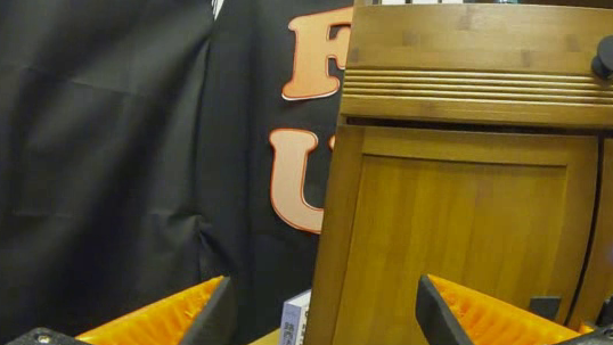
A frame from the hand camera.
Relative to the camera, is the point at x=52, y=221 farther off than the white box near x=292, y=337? yes
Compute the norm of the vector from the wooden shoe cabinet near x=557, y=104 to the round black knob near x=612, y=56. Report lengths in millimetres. about 79 mm
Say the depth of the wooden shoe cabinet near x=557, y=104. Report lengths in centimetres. about 28.7 cm
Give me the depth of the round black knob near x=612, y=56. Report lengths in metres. about 0.229 m
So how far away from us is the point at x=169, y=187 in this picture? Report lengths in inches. about 41.6 in
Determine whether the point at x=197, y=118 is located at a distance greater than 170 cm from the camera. no
